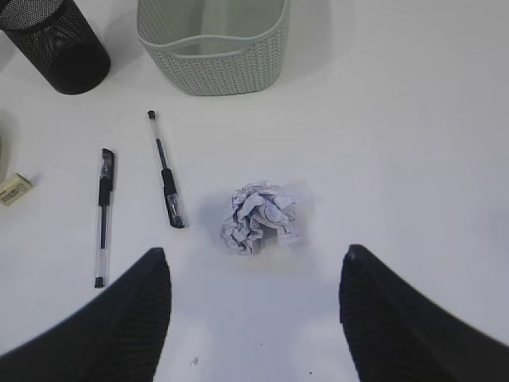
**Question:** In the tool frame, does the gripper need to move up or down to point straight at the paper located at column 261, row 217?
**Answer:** Down.

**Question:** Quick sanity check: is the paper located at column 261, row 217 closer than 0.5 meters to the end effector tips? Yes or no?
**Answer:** Yes.

